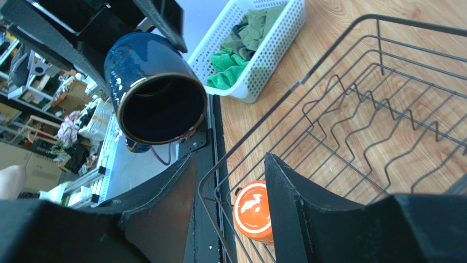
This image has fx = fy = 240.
Suppose a hand presses on the camera-view right side of the dark blue mug and shoves it sideways; will the dark blue mug go toward the gripper or away from the gripper? away from the gripper
Seen from the wrist camera, should the robot steer its gripper right or left to retreat from the dark blue mug? right
